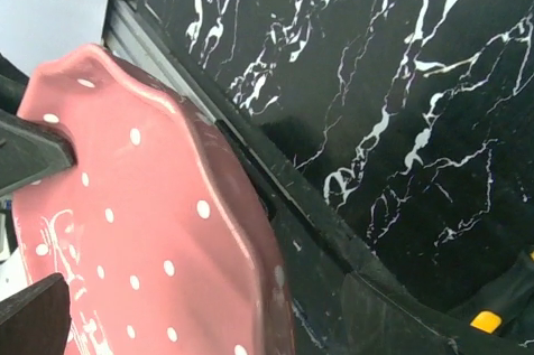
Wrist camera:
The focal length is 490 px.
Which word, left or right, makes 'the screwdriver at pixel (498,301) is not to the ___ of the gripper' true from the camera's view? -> left
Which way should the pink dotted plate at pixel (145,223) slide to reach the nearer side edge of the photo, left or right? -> left
